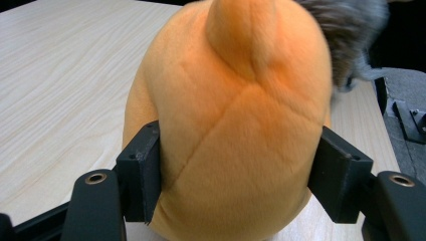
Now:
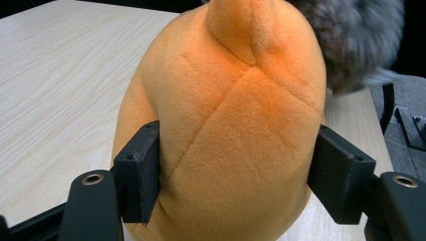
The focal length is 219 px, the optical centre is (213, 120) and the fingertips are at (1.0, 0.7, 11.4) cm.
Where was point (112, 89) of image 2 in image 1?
[119, 78]
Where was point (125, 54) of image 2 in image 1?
[130, 45]
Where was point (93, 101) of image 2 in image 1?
[103, 89]
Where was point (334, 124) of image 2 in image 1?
[337, 116]
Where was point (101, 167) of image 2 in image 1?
[111, 155]
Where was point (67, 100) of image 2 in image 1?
[77, 89]
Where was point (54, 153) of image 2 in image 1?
[68, 138]
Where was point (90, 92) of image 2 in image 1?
[99, 81]
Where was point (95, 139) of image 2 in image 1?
[108, 124]
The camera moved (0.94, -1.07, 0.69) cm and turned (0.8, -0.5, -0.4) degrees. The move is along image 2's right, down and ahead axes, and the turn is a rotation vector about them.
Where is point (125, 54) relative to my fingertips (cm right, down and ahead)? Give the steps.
Same point in image 1: (130, 45)
Lens distortion: small
Corrected for the turn = (130, 45) rotated by (-0.8, 0.5, 0.4) degrees = (133, 48)
Disparity in x = 133 - 125 = 8 px, too small to triangulate
Depth ≈ 30.0 cm
Right of the camera = (x - centre x) · depth / focal length = (125 - 213) · 30.0 / 219 = -12.1 cm
Down from the camera = (y - centre y) · depth / focal length = (54 - 120) · 30.0 / 219 = -9.0 cm
Offset = (right, down, depth) - fingertips = (-12.1, -9.0, 30.0) - (1.0, 0.7, 11.4) = (-13.1, -9.7, 18.6) cm
If I closed now, would that point be between the fingertips? no
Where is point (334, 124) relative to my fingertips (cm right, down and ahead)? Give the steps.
Same point in image 1: (337, 116)
Lens distortion: small
Corrected for the turn = (337, 116) rotated by (-0.8, 0.5, 0.4) degrees = (340, 120)
Disparity in x = 340 - 334 = 6 px, too small to triangulate
Depth ≈ 20.8 cm
Right of the camera = (x - centre x) · depth / focal length = (334 - 213) · 20.8 / 219 = 11.5 cm
Down from the camera = (y - centre y) · depth / focal length = (124 - 120) · 20.8 / 219 = 0.4 cm
Offset = (right, down, depth) - fingertips = (11.5, 0.4, 20.8) - (1.0, 0.7, 11.4) = (10.5, -0.3, 9.4) cm
If I closed now, would that point be between the fingertips? no
